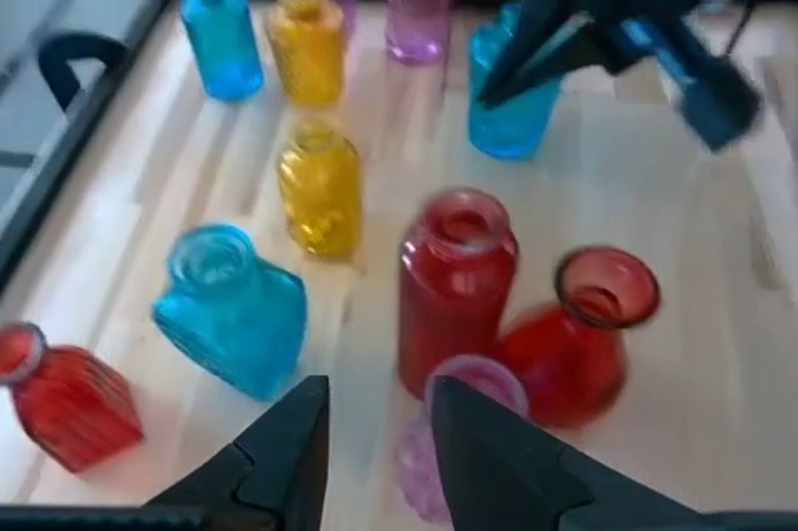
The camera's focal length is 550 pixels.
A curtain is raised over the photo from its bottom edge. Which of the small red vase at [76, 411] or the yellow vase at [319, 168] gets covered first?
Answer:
the small red vase
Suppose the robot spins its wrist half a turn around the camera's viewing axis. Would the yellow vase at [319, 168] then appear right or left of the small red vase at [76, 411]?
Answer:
left
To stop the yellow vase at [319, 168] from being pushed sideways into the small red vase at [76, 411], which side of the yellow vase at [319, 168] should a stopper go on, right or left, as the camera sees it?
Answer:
left
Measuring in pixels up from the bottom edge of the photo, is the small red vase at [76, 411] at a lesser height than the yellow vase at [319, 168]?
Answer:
yes
